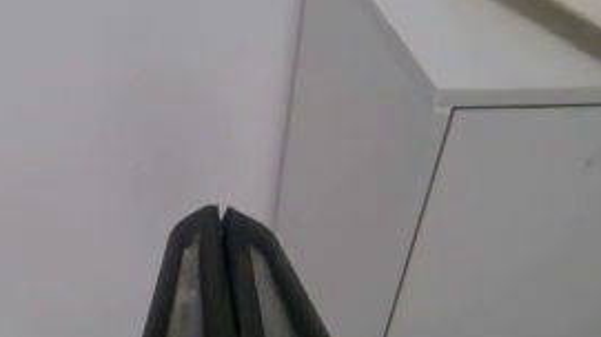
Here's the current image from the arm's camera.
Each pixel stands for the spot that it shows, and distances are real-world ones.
How far is the spot at (553, 92) from the spot at (391, 125)? Answer: 86 mm.
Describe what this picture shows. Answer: A close-up view past a dark gripper with its two fingers together, facing a plain pale wall and a white cabinet-like unit on the right.
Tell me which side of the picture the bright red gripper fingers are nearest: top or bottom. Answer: They are nearest the bottom, but they're black and grey, not bright red.
What depth does the camera see the cabinet at (520, 300) at? Answer: 451 mm.
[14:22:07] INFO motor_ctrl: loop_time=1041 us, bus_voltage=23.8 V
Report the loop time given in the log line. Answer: 1041 us
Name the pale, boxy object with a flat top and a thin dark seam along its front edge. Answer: A white cabinet
